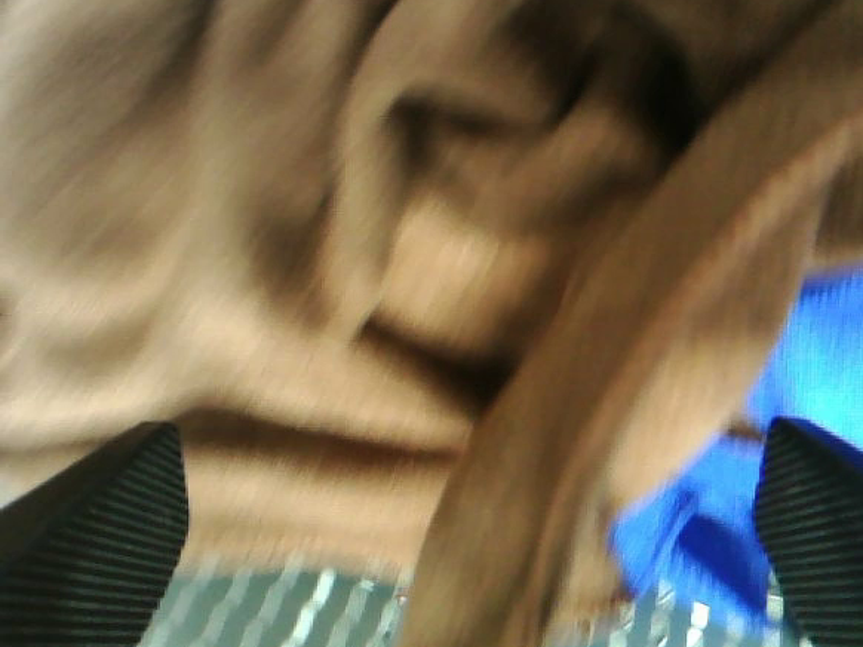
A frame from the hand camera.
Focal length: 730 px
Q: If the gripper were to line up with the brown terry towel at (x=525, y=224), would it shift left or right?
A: Right
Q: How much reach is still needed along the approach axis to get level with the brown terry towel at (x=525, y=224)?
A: Approx. 4.5 centimetres
